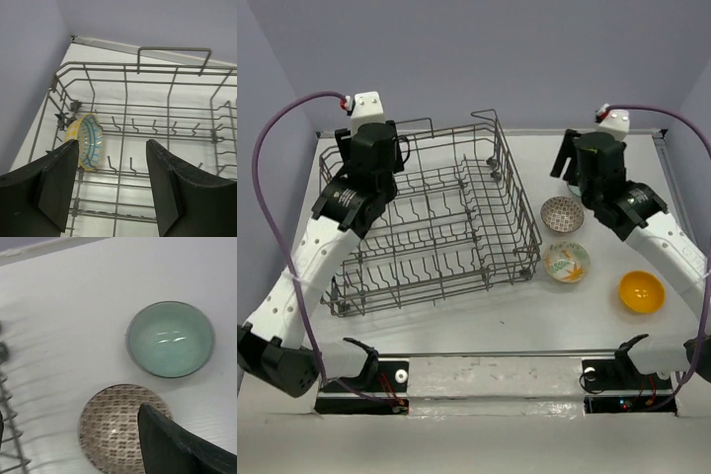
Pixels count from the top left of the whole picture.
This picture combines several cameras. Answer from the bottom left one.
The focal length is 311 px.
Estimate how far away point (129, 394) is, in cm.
40.9
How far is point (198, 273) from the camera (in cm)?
49.6
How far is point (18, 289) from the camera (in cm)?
54.5
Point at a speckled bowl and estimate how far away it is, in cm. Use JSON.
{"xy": [124, 429], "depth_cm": 43.1}
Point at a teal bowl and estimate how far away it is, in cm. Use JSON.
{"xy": [170, 339], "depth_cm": 44.2}
